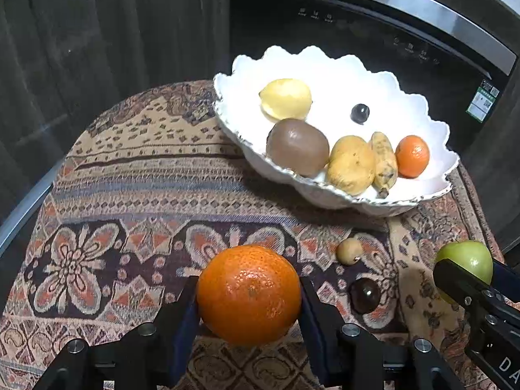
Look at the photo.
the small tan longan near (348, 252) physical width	2.5 cm
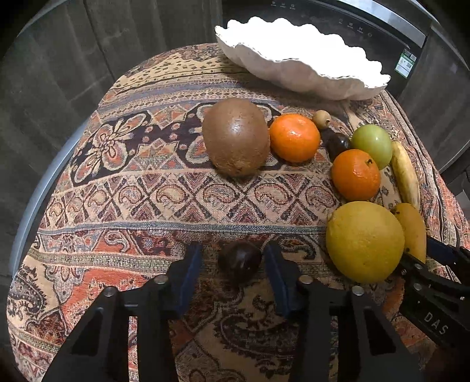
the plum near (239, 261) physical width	2.8 cm
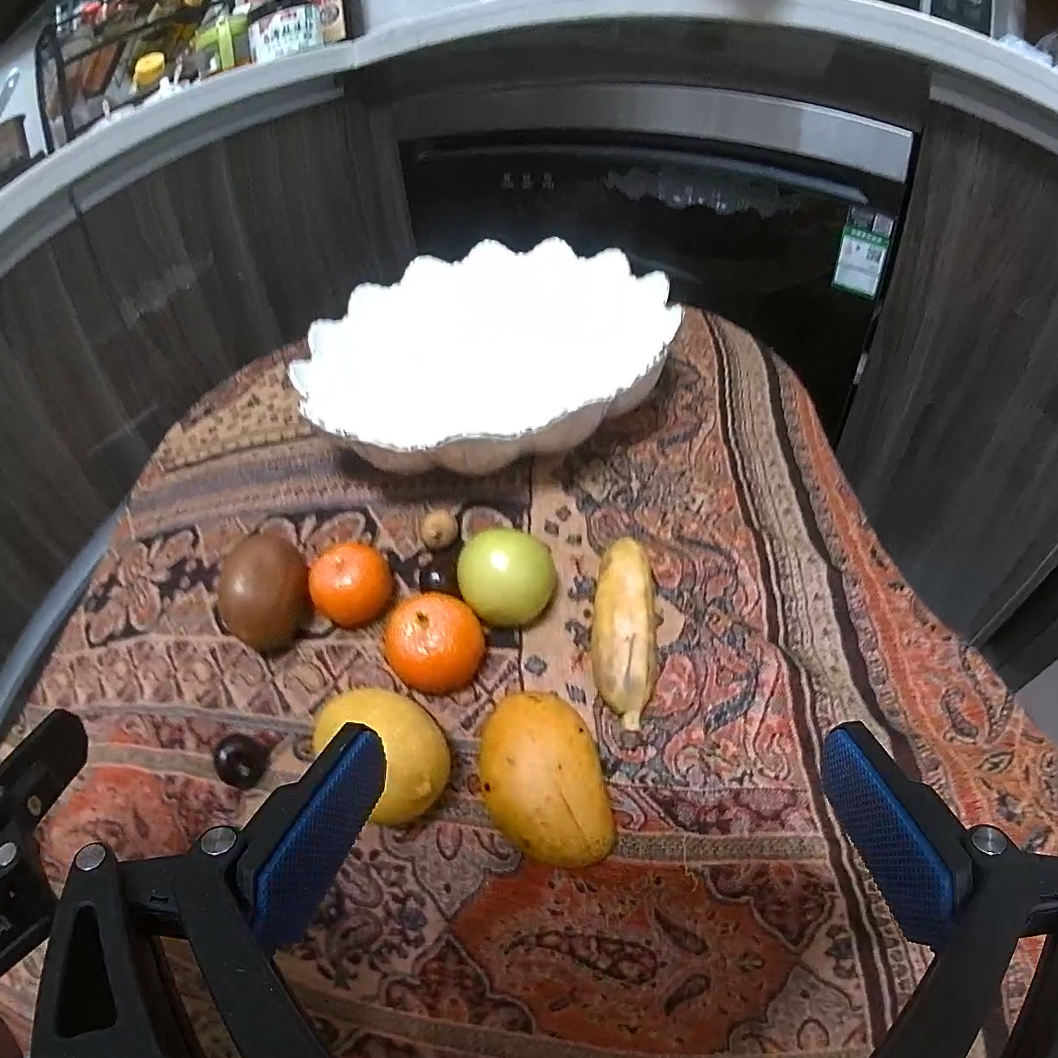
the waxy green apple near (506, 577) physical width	4.8 cm
